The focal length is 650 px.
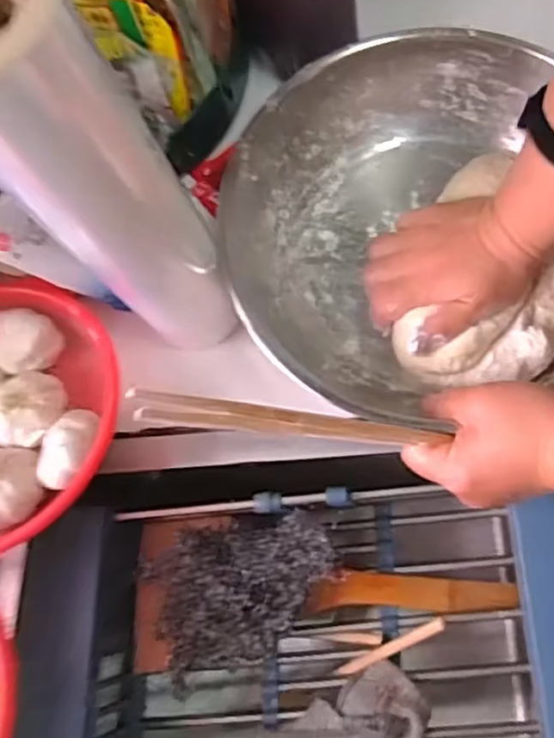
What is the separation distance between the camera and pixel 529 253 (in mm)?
397

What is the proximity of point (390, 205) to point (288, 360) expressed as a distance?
19.0cm

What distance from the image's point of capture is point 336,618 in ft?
1.771

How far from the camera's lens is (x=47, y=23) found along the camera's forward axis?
243 millimetres

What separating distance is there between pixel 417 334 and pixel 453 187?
12.7 centimetres

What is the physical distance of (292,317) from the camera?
479mm

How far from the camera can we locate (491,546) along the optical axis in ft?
1.697

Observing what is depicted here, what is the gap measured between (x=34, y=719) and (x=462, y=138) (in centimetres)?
53.0

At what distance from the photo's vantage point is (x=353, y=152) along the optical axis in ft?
1.720

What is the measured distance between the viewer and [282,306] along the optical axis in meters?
0.479

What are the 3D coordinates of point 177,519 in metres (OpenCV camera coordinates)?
(-0.065, 0.104, 0.536)

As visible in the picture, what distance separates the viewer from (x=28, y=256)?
44.2 centimetres

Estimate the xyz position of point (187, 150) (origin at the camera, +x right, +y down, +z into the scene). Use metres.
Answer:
(-0.072, -0.198, 0.568)

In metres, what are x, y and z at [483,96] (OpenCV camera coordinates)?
(0.174, -0.230, 0.490)

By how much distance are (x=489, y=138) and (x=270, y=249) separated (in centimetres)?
20.7

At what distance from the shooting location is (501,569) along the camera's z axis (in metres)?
0.510

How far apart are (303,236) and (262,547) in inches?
9.28

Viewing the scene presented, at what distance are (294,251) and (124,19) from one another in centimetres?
20.1
